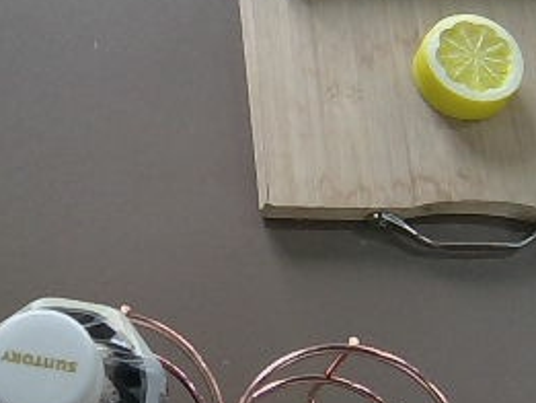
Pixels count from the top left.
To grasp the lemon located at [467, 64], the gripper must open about 6 cm.
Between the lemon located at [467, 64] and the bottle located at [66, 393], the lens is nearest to the bottle.
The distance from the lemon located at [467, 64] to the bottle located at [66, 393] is 36 cm.
